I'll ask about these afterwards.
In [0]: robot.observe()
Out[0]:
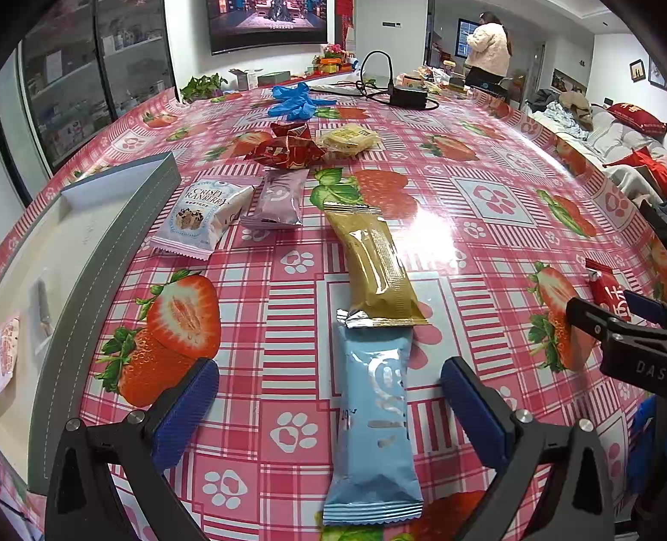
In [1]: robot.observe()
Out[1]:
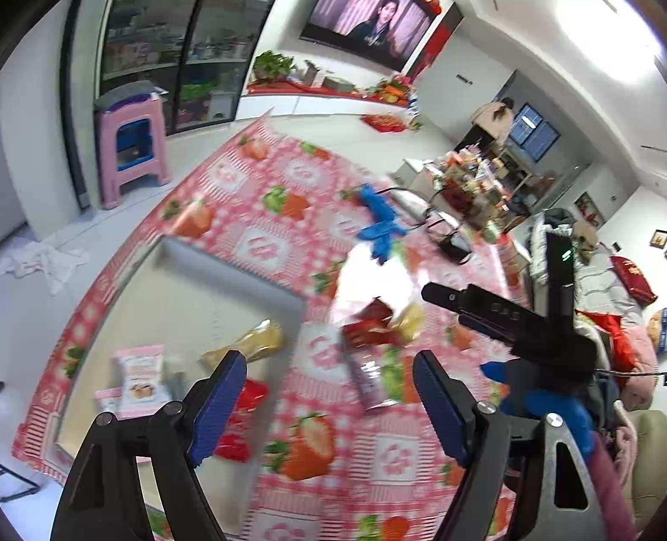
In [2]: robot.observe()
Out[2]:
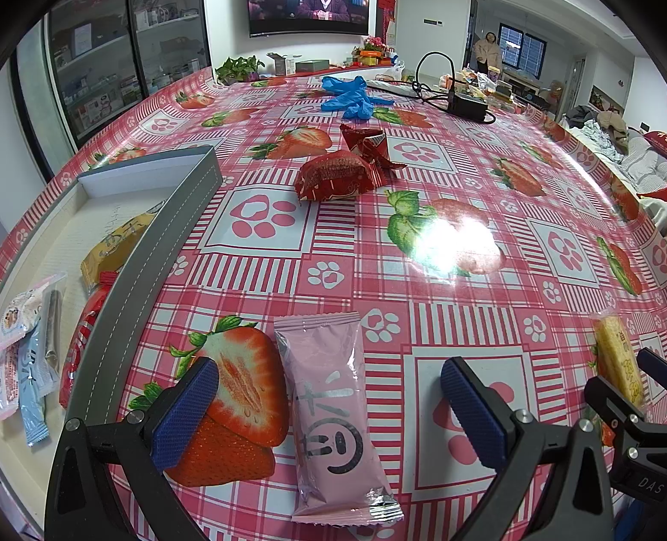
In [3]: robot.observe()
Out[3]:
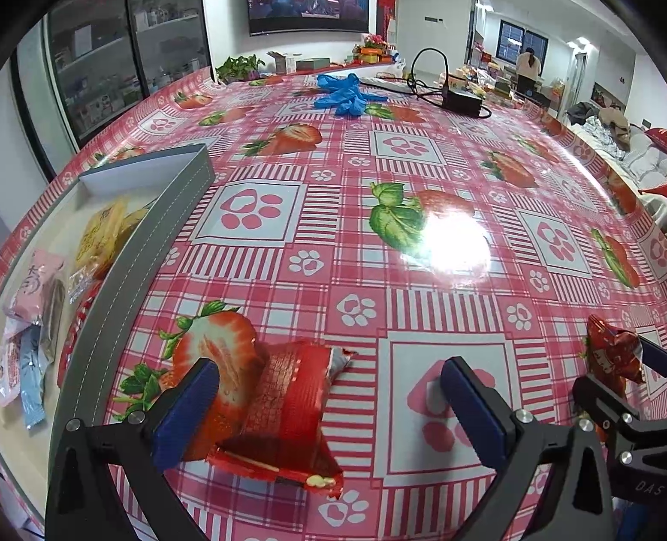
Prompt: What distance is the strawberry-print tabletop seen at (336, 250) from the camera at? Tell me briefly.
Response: That's 15.4 centimeters.

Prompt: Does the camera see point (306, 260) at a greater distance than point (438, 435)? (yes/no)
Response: yes

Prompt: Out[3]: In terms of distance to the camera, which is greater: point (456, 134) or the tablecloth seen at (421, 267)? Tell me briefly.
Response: Looks like point (456, 134).

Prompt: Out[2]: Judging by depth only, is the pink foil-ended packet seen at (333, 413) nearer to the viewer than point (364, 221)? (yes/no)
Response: yes

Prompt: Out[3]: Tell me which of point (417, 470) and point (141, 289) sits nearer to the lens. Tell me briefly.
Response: It's point (417, 470).

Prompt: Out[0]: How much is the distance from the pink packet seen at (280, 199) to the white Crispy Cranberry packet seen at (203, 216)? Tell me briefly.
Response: Approximately 5.2 centimeters.

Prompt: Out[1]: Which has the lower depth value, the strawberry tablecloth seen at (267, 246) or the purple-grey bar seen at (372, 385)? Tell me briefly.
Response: The purple-grey bar is nearer the lens.

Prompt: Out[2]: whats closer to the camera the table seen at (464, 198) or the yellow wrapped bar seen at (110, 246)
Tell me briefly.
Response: The yellow wrapped bar, it seems.

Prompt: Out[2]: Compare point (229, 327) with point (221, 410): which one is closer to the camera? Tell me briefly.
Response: Point (221, 410) is closer.

